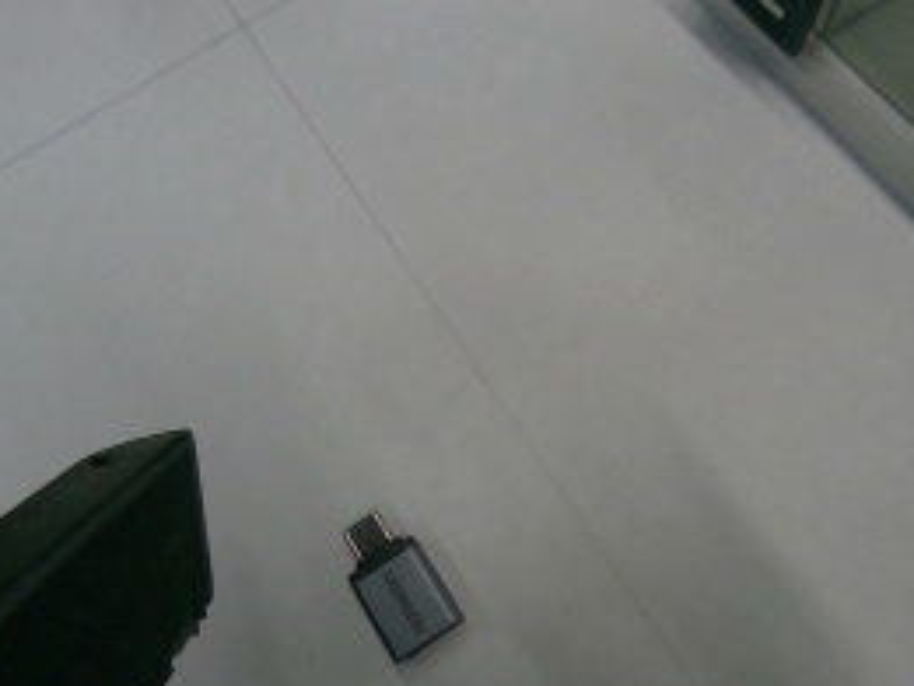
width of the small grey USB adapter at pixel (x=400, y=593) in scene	0.5 inches
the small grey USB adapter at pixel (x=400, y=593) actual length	1.0 inches
